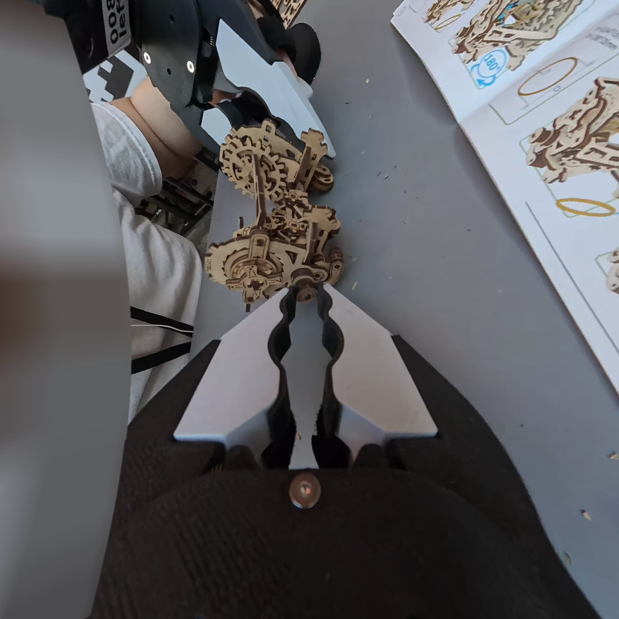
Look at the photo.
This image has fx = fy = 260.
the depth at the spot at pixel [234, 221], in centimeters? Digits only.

32

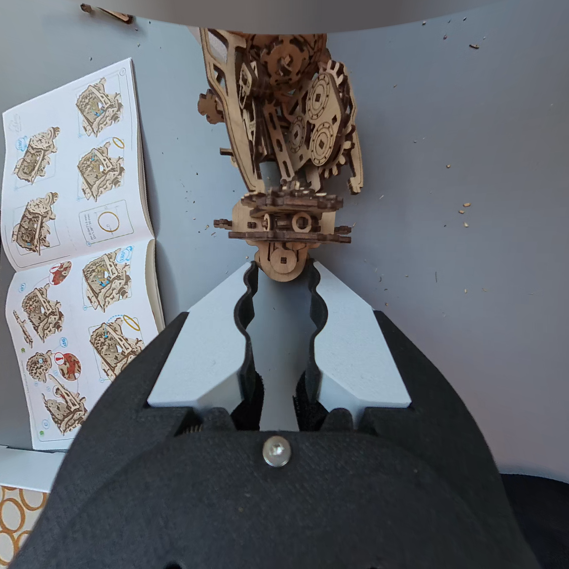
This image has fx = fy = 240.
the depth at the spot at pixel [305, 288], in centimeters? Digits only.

16

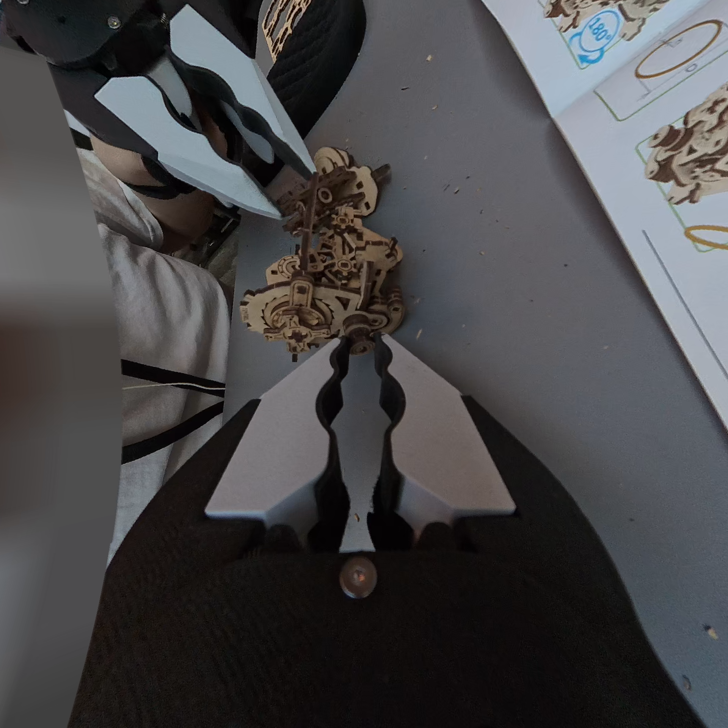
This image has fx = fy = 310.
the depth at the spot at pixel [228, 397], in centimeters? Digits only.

30

